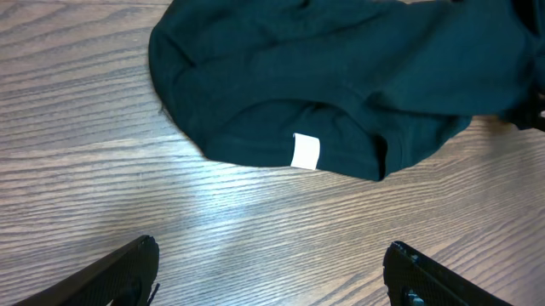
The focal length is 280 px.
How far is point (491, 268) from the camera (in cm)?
33.5
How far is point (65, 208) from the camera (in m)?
0.206
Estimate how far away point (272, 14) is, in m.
0.281
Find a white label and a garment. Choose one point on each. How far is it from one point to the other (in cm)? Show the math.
White label: at (307, 144), depth ~ 27.4 cm
Garment: at (368, 75), depth ~ 30.1 cm
Offset in the image plane ~ 10.3 cm
Depth offset = 30.1 - 27.4 = 2.7 cm
Total distance = sqrt(offset in the image plane**2 + depth offset**2) = sqrt(10.3**2 + 2.7**2) = 10.6 cm
